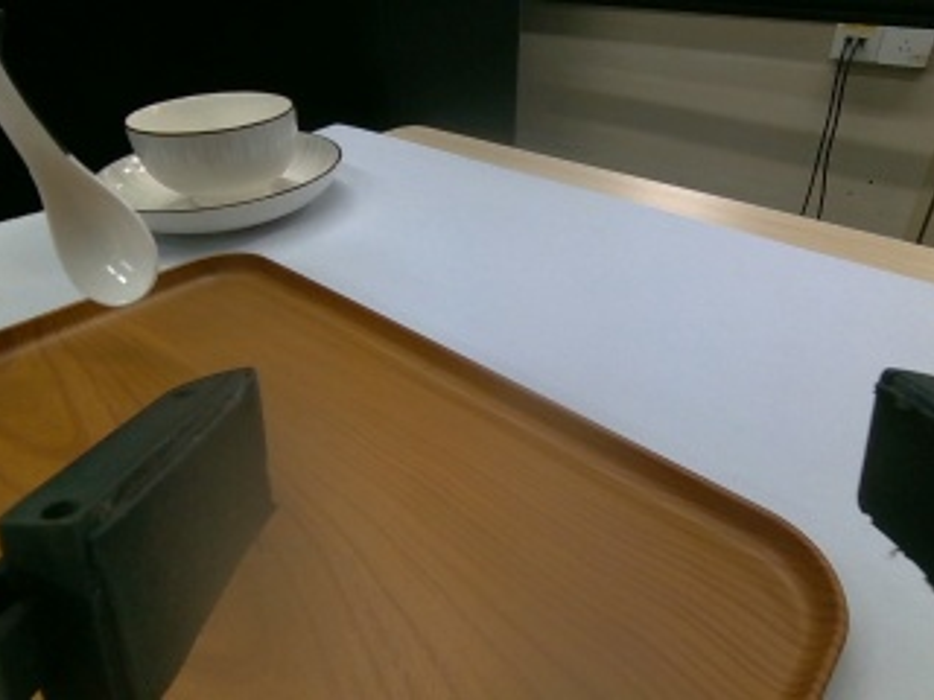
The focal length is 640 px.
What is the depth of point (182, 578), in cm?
6.8
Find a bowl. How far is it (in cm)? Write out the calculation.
Location: (214, 138)
Opposite edges: (137, 152), (297, 141)
Size in pixels = √((297 − 137)² + (152 − 141)²) = 160 px
Physical size ≈ 10.2 cm
Depth = focal length × physical size / size in pixels = 640 × 10.2 / 160 = 40.8 cm
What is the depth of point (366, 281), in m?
0.38
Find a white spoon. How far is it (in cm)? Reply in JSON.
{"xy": [103, 240], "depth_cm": 28.2}
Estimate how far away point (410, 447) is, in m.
0.26
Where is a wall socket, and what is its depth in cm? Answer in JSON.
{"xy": [897, 48], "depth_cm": 113.9}
